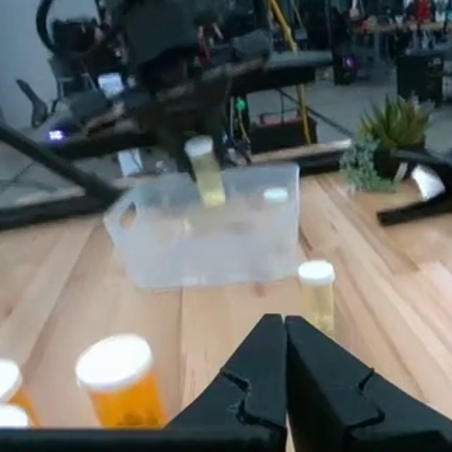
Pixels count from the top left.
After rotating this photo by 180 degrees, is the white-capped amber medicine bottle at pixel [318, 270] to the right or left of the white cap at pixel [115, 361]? left
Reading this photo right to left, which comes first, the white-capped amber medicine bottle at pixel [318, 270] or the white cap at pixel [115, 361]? the white-capped amber medicine bottle
